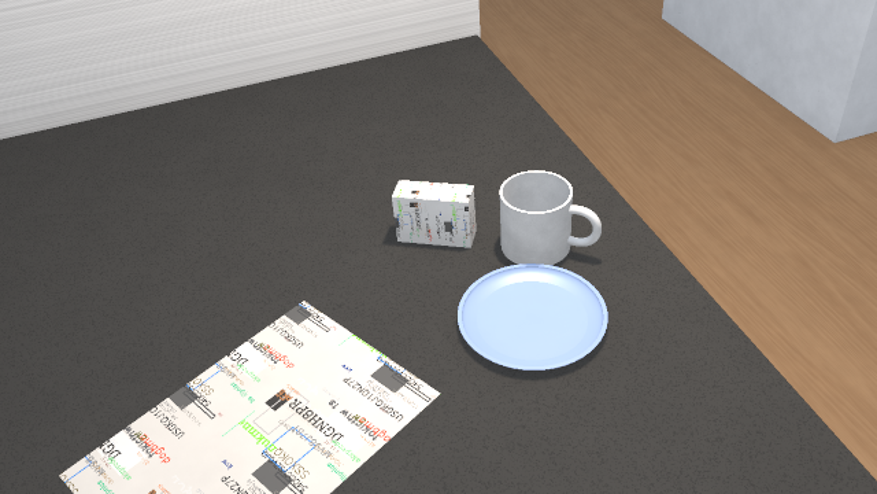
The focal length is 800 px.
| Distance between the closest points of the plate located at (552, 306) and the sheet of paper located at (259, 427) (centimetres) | 5.7 centimetres |
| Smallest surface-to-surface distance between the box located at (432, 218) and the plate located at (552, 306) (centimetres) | 5.9 centimetres |
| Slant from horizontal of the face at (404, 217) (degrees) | 90 deg |
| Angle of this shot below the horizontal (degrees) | 40 deg |
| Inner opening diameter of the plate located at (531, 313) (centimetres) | 14.8 centimetres |
